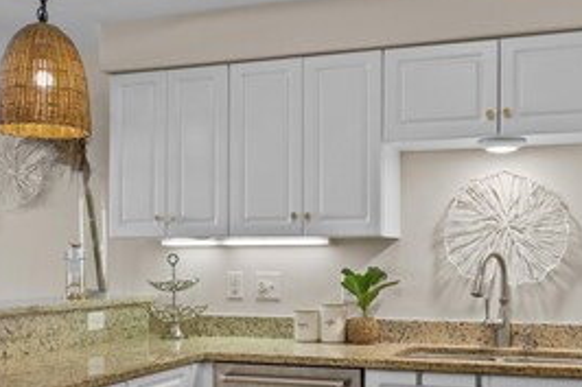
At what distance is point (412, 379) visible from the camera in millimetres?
2795

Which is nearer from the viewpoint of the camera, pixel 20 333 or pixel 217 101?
pixel 20 333

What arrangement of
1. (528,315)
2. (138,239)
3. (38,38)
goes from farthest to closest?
(138,239)
(528,315)
(38,38)

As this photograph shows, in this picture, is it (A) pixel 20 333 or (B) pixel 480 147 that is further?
(B) pixel 480 147

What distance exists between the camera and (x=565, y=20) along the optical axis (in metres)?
3.04

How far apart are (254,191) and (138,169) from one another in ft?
1.96

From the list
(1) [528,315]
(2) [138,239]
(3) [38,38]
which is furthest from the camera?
(2) [138,239]

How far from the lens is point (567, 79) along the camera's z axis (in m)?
3.03

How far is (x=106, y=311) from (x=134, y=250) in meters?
0.63

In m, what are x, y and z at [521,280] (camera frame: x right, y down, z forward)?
(0.98, 0.37, 3.30)

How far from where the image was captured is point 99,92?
423cm

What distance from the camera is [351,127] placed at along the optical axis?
3.34 metres

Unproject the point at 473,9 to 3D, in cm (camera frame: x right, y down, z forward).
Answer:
(72, -72, 317)

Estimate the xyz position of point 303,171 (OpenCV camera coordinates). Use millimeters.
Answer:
(52, -89, 3399)

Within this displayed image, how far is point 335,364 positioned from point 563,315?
1.04 meters

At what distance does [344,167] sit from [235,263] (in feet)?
2.62

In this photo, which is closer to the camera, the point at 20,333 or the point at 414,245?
the point at 20,333

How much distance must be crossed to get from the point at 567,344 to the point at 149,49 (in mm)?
2256

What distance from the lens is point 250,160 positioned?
11.4ft

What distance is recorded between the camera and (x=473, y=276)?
3.37 m

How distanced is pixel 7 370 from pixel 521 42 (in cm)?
224

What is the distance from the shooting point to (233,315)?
3726 mm

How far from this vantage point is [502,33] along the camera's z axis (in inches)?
123
